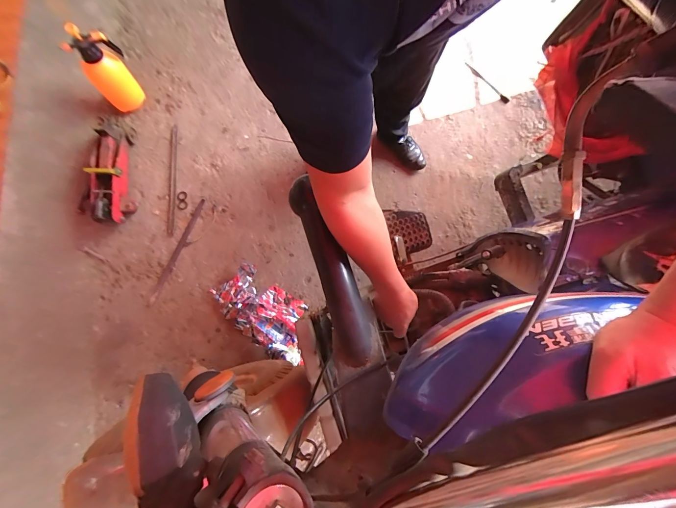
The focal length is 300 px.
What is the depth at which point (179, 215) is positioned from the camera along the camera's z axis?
121.8 centimetres

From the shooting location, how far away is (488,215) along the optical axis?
4.470 ft

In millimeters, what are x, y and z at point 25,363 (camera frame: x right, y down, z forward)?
(-1022, 358, 967)

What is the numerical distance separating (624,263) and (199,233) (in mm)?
1296

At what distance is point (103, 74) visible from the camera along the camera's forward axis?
3.938 ft

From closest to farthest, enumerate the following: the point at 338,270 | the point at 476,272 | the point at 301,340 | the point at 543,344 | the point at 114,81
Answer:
the point at 543,344 → the point at 338,270 → the point at 301,340 → the point at 476,272 → the point at 114,81

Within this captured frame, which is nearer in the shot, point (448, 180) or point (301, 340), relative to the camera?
point (301, 340)

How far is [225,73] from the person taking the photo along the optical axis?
4.512 ft

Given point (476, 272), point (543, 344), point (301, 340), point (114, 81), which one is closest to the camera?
point (543, 344)

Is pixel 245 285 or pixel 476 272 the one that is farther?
pixel 245 285

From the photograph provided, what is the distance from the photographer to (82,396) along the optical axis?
1174mm

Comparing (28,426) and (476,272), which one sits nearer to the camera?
(476,272)

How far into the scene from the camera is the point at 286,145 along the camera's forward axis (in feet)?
4.394

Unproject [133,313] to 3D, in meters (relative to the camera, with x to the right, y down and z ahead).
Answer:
(-0.805, 0.232, 1.165)

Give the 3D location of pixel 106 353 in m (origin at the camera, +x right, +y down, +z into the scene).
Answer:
(-0.855, 0.366, 1.093)

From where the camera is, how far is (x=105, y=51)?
1.092 metres

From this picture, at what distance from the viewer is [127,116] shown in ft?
4.254

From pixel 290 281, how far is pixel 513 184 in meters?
0.902

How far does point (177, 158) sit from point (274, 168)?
404mm

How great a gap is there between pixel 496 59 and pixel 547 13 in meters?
0.432

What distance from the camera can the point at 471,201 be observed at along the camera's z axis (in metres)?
1.357

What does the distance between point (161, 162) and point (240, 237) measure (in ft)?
1.526
